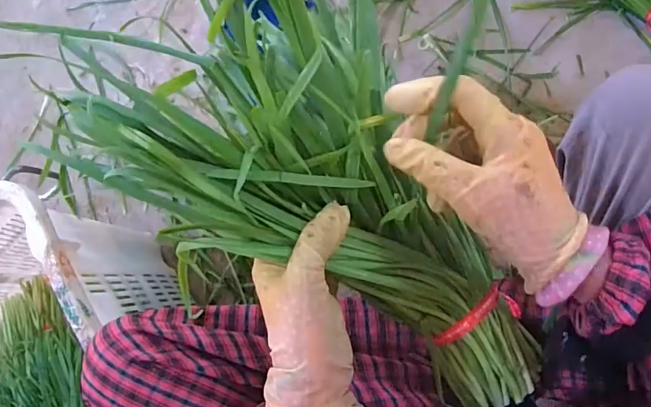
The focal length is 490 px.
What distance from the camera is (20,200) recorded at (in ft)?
1.49

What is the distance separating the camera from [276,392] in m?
0.29

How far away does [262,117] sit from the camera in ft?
0.94

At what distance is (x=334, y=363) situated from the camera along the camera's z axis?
0.29 meters

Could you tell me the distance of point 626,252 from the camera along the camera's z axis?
0.830ft

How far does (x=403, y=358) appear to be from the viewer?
1.418 ft

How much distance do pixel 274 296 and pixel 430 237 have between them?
0.14 meters

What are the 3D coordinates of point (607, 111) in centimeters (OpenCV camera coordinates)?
(21.2, -6.5, 31.6)

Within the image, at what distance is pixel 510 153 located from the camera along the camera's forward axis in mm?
258

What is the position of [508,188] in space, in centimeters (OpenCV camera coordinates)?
(10.1, -0.7, 25.6)

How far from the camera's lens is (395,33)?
750 millimetres

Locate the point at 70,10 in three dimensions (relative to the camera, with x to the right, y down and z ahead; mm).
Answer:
(-577, -417, 916)

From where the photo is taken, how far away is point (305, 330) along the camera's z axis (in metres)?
0.28
